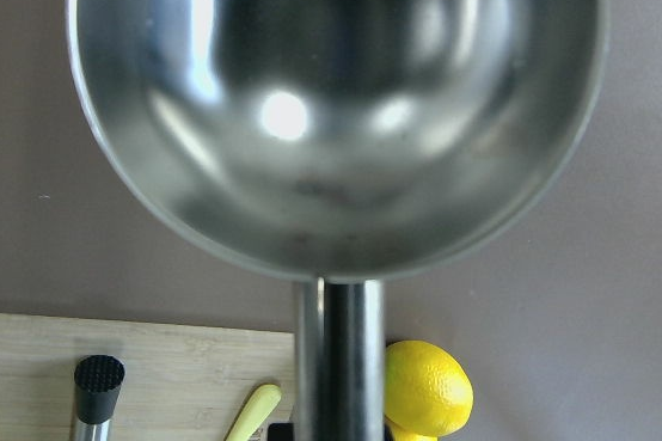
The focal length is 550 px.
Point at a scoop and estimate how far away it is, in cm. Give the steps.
Position in the image: (336, 65)
Edges: (105, 154), (569, 154)
Apparent size = 569 - 105 = 464 px
Actual size ≈ 12.3 cm
Distance from the camera = focal length · actual size / apparent size = 550 · 12.3 / 464 = 14.6 cm
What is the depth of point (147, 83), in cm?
14.3
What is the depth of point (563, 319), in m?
0.475
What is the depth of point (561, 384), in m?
0.510
